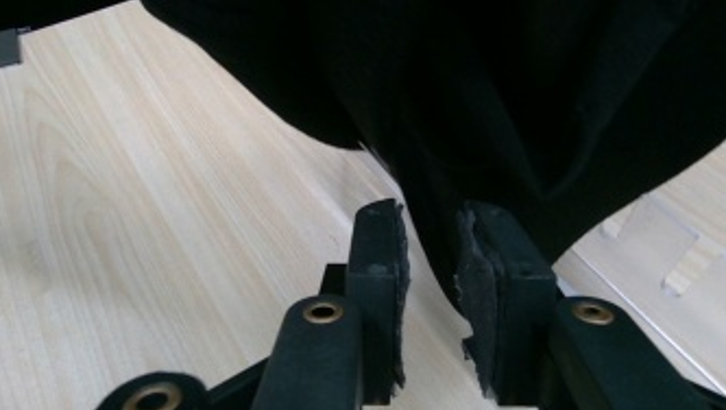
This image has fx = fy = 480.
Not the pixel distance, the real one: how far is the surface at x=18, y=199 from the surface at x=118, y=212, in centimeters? 6.3 centimeters
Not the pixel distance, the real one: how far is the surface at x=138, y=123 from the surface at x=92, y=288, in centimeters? 12.3 centimeters
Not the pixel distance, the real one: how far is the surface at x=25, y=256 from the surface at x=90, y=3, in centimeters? 25.5 centimeters
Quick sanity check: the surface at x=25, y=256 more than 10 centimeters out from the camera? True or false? true
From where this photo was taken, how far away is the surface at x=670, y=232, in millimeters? 207 millimeters
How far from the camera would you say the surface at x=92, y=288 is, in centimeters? 25.8 centimeters
